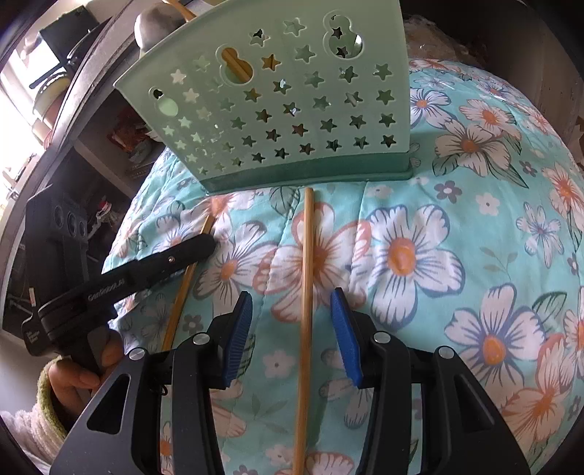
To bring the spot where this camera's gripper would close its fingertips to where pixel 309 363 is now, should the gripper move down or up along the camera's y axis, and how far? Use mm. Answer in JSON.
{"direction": "down", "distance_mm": 27}

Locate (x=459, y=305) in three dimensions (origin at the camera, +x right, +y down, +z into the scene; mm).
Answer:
(85, 32, 85)

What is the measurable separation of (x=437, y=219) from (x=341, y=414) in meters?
0.119

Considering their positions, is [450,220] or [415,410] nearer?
[415,410]

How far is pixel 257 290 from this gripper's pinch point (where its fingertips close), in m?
0.023

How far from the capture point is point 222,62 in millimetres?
89

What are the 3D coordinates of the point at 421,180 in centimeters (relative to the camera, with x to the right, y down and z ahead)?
(8.7, -4.0, 12.7)

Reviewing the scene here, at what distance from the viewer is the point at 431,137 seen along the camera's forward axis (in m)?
0.143

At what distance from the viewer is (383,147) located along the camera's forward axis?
0.128 m

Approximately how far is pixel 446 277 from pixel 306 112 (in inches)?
4.74

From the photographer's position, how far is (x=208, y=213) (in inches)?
7.27

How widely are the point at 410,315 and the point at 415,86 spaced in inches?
9.30

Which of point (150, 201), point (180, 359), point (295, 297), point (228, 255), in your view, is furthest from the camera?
point (150, 201)

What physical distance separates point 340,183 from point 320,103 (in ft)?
0.189

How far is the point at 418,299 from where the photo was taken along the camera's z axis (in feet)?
0.318

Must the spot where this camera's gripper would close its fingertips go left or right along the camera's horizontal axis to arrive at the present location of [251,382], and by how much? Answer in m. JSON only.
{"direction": "left", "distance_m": 0.024}

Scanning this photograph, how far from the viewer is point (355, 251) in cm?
12.2

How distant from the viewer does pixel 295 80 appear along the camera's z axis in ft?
0.322

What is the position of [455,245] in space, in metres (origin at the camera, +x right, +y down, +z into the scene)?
(0.091, 0.002, 0.098)

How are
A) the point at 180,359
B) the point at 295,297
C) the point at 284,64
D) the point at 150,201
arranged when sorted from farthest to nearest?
the point at 150,201 > the point at 295,297 > the point at 284,64 > the point at 180,359

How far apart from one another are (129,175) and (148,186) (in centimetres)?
75.5

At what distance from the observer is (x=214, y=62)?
0.290 feet

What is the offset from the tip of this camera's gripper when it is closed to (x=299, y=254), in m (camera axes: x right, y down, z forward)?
(0.005, -0.028, 0.007)

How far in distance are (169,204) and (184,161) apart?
0.062 metres

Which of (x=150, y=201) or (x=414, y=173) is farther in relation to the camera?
(x=150, y=201)

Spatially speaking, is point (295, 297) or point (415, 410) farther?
point (295, 297)

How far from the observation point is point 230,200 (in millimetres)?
181
